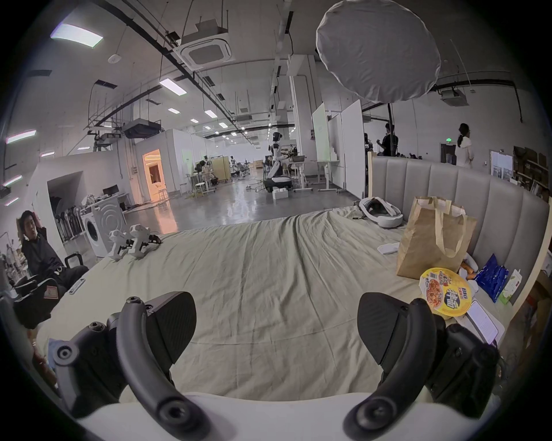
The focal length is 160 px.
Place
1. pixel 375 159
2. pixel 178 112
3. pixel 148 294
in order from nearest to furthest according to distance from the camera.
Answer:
pixel 148 294
pixel 375 159
pixel 178 112

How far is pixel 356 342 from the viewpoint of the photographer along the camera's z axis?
263 mm

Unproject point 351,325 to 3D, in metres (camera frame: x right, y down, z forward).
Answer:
(0.178, 0.246, 0.309)

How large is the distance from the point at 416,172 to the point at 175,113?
827.9 cm

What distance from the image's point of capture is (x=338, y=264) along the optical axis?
20.83 inches

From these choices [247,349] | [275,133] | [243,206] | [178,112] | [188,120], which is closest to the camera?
[247,349]

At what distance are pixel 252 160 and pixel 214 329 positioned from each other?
7.09 m

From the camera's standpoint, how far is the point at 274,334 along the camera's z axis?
32.0 cm

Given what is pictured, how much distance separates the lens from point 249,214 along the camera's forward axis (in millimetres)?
2903

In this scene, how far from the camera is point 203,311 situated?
1.265 feet

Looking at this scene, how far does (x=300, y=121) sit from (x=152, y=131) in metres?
5.93

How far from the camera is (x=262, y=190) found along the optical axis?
4.56 metres

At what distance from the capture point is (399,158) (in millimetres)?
694

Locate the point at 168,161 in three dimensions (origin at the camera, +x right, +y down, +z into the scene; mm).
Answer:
(-4480, -2491, 5569)

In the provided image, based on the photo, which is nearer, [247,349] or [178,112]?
[247,349]

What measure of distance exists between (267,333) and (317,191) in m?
3.70

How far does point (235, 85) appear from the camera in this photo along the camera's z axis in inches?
201.37

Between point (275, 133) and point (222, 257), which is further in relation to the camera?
point (275, 133)

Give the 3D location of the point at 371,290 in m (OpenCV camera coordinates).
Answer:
(0.275, 0.199, 0.392)

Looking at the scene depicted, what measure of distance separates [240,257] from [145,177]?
24.731 ft

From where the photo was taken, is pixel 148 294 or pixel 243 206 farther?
pixel 243 206

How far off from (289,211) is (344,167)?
65.27 inches

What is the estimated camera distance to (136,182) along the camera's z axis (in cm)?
527.9
